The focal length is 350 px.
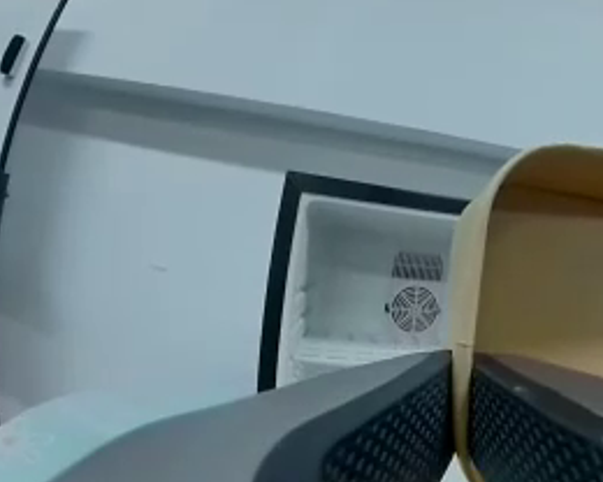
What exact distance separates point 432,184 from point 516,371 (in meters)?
0.957

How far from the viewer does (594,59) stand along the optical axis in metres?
0.757

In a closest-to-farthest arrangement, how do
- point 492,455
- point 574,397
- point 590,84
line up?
1. point 574,397
2. point 492,455
3. point 590,84

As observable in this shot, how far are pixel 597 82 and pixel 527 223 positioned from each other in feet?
3.775

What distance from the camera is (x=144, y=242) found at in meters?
1.139

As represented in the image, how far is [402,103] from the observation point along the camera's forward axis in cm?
88.4

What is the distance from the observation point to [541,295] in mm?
119

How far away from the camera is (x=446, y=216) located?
39.5 centimetres

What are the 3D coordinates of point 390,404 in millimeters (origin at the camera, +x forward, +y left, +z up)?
(83, -19, -40)

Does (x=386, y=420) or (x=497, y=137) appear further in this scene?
(x=497, y=137)

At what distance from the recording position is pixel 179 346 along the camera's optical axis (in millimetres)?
1115

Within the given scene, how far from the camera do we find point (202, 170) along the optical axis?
1.105 metres

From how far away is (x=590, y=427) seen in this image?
52 mm

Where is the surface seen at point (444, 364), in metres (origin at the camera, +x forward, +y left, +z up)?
(0.098, -0.039, -0.038)

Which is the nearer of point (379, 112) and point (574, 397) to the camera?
point (574, 397)

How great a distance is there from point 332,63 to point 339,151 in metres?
0.254

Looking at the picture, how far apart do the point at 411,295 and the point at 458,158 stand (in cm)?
55.7

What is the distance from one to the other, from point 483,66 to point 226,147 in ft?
2.650

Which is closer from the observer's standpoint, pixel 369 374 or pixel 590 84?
pixel 369 374

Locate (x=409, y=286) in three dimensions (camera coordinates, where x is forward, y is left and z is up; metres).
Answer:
(0.601, -0.180, -0.083)

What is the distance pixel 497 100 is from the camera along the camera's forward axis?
2.726ft

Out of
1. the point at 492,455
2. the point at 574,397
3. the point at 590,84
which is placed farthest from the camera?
the point at 590,84

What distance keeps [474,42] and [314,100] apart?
51.2 cm
